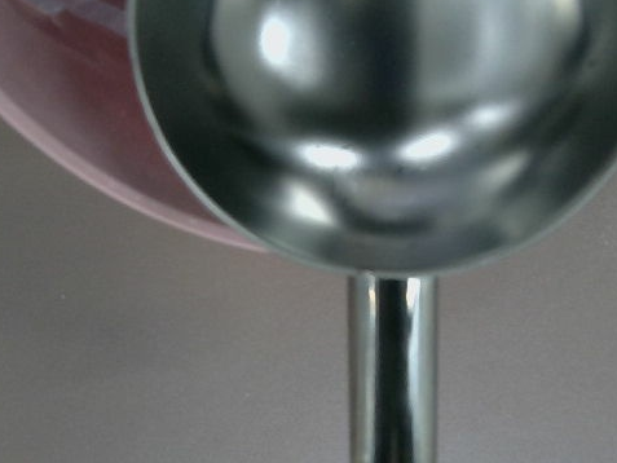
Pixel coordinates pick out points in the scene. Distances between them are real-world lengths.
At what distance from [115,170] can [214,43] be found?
1.66 inches

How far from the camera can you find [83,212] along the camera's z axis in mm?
224

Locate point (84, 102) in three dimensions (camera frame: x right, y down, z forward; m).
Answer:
(-0.055, -0.032, 0.149)

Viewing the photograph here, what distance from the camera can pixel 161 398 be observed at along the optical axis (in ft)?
0.798

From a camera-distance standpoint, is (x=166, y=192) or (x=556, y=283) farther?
(x=556, y=283)

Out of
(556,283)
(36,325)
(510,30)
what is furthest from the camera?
(556,283)

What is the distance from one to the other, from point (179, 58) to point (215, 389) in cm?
16.6

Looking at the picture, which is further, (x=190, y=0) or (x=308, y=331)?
(x=308, y=331)

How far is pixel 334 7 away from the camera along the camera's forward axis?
0.102 meters

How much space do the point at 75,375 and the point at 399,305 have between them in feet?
0.583

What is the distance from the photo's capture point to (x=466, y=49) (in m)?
0.103

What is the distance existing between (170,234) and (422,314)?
14.7 cm

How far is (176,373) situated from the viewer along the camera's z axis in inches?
9.52

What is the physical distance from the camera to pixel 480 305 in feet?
0.822

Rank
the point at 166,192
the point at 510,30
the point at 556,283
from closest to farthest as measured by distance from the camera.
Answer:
1. the point at 510,30
2. the point at 166,192
3. the point at 556,283

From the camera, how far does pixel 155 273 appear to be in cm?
23.2

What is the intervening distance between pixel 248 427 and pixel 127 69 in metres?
0.154

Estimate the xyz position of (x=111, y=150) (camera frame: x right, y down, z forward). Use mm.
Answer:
(-46, -19, 141)

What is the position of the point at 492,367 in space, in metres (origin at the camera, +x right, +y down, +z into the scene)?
(0.080, 0.059, 0.258)

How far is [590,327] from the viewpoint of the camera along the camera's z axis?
259 millimetres

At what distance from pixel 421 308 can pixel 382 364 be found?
11 millimetres

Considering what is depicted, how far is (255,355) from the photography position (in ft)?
0.800

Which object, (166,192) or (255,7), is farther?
(166,192)
